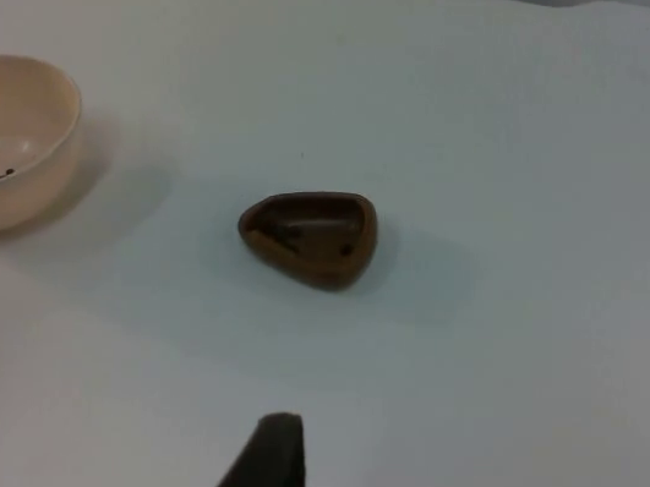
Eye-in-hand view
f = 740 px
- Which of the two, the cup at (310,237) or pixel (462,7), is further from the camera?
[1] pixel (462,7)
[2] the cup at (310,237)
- [1]
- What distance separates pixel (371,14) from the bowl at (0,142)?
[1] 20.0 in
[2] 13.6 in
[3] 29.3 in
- [2]
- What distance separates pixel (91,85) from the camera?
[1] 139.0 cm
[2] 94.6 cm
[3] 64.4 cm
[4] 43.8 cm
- [3]
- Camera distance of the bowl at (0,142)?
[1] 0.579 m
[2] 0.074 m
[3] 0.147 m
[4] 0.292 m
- [1]
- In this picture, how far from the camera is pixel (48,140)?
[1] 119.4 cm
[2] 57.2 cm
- [2]
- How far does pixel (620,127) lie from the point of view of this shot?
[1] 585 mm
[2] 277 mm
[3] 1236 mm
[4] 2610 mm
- [1]
